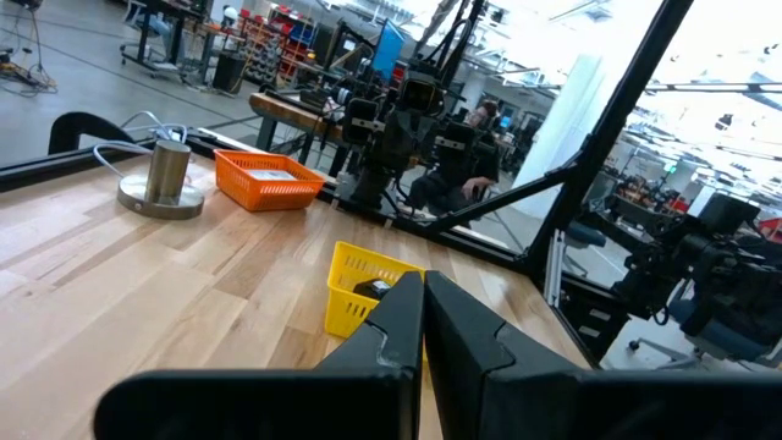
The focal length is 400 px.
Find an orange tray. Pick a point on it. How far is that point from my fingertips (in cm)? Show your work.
Where the fingertips would meet: at (430, 292), depth ~ 11.0 cm
Orange tray: at (259, 194), depth ~ 59.0 cm
Forward = object depth - fingertip depth = 59.0 - 11.0 = 48.0 cm
Right of the fingertips ~ -21.0 cm
Down from the fingertips ~ -6.2 cm
Distance = sqrt(forward**2 + right**2 + down**2) = sqrt(48.0**2 + (-21.0)**2 + (-6.2)**2) = 52.8 cm
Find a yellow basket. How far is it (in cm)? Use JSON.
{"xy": [359, 264], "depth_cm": 49.1}
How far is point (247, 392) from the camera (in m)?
0.034
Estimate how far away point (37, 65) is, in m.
3.480
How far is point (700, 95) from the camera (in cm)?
395.6
